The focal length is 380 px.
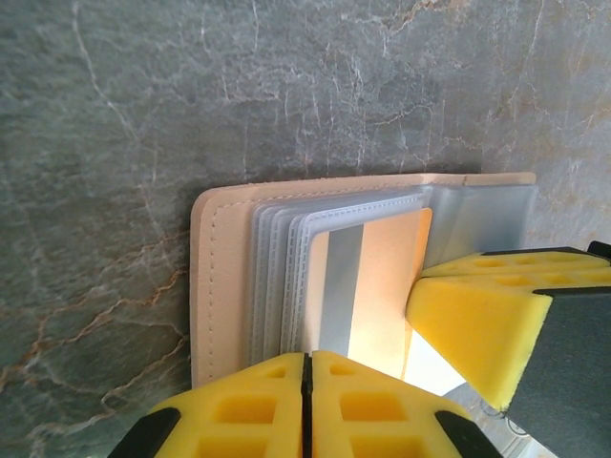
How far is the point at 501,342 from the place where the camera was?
3.98 inches

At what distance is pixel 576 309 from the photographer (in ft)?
0.310

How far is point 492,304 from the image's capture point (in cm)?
10.4

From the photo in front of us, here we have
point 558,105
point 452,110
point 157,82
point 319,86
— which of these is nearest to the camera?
point 157,82

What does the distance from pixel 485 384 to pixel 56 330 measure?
0.346ft

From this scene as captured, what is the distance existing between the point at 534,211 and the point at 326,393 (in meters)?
0.215

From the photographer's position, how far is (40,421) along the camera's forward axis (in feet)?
0.221

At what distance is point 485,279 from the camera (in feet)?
0.377

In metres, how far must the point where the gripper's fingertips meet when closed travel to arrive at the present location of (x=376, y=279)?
0.032

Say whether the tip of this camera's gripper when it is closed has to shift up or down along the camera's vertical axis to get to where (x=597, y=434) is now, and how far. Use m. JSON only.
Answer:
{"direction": "down", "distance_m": 0.020}

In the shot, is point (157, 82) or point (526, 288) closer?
point (157, 82)

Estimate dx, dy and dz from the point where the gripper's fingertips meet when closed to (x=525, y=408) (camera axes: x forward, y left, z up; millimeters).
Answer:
(8, -60, -14)

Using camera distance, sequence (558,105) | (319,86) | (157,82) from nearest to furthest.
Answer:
(157,82) < (319,86) < (558,105)

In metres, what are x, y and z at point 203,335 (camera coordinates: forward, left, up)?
(0.080, 0.021, -0.022)

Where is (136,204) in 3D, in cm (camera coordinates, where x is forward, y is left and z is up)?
(6.6, 2.9, 0.4)

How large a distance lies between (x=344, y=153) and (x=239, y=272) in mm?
42

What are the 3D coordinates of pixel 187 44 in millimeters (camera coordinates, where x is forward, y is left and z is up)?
(63, 19, 32)

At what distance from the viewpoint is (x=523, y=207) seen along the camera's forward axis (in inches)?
6.47

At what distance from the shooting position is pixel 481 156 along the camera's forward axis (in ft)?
0.505

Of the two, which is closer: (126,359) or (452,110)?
(126,359)

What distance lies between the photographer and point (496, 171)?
0.169m

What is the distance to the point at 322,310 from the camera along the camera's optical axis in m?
0.092

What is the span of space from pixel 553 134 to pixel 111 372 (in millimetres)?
236

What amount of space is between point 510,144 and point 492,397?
0.116 metres

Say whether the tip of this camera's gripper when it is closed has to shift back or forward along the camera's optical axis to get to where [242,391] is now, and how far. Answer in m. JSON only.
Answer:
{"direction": "back", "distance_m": 0.023}

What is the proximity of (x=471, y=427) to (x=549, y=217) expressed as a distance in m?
0.249
